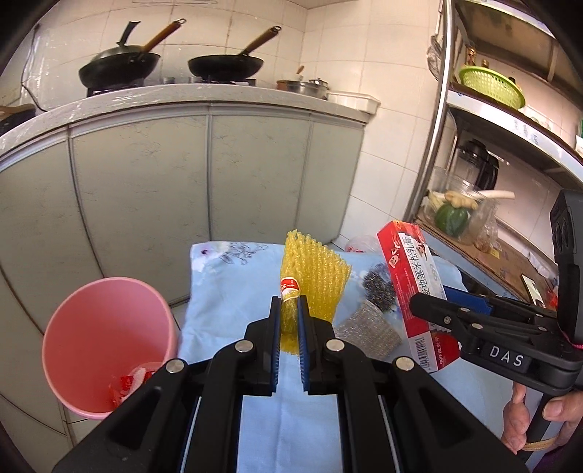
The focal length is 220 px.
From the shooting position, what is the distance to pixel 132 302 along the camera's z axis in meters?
0.29

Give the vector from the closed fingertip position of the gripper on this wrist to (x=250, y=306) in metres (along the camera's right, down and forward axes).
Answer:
(-0.055, 0.047, 0.167)

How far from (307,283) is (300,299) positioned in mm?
23

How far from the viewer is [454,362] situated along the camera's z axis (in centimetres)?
23.7

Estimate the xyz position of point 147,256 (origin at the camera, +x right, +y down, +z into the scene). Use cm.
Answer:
(-44.8, 3.0, 60.1)

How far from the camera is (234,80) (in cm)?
69.0

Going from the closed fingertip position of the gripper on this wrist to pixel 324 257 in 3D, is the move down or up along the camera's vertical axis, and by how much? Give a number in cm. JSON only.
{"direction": "up", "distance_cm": 2.8}

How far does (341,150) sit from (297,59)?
79.0 cm

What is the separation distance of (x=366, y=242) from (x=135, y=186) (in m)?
1.01

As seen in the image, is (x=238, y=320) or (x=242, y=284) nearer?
(x=238, y=320)

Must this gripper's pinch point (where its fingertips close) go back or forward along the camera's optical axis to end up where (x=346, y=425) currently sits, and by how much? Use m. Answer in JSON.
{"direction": "back", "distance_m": 0.088}

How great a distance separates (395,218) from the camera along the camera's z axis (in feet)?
3.30

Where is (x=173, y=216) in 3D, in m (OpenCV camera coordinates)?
(-0.350, -0.092, 0.606)

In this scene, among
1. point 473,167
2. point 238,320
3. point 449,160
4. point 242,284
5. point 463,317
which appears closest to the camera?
point 463,317

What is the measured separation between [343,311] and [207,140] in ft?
1.83

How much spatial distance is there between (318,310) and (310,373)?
7.0 centimetres

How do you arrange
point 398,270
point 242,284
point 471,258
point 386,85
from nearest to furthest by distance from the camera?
1. point 398,270
2. point 242,284
3. point 471,258
4. point 386,85

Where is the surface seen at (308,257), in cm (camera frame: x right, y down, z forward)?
(1.2, 0.7, 14.6)

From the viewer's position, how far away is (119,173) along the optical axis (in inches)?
16.87

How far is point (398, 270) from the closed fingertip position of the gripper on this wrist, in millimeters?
103

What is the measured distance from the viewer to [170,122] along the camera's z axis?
0.45m

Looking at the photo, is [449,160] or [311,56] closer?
[449,160]

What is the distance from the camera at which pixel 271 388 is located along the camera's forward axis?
0.207ft

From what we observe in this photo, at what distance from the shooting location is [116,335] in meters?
0.29

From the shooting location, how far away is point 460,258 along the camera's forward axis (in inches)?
18.20

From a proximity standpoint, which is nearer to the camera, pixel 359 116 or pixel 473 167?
pixel 473 167

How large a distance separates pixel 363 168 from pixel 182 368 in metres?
1.16
